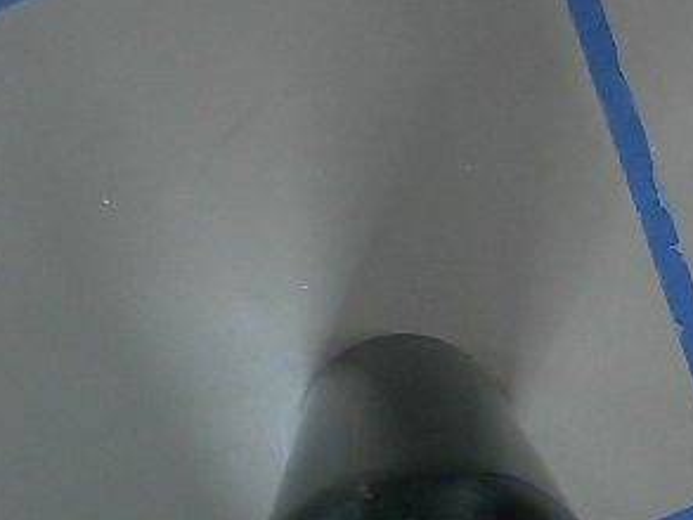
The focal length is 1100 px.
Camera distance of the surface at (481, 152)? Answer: The depth is 0.340 meters.
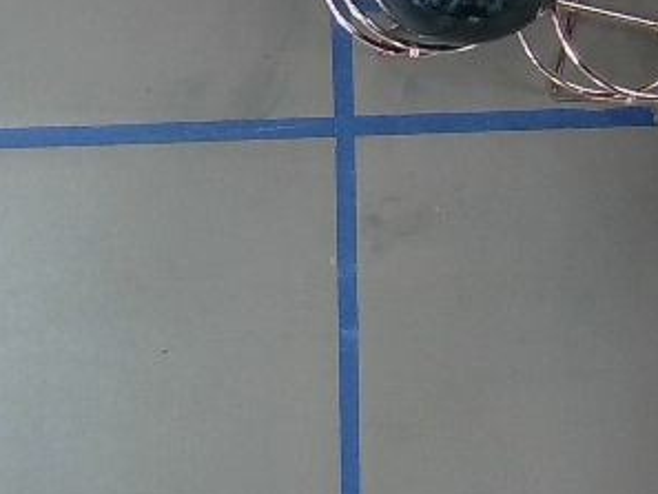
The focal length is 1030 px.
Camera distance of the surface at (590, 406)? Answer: The depth is 0.535 meters.
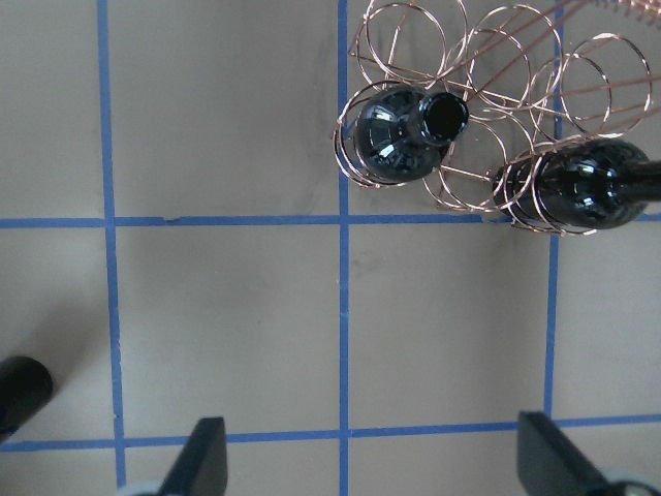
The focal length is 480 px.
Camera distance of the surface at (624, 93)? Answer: The depth is 0.528 meters.
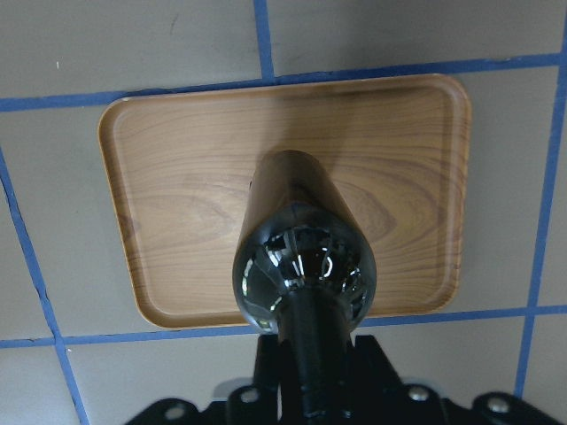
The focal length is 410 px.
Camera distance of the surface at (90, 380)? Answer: The depth is 0.448 meters.
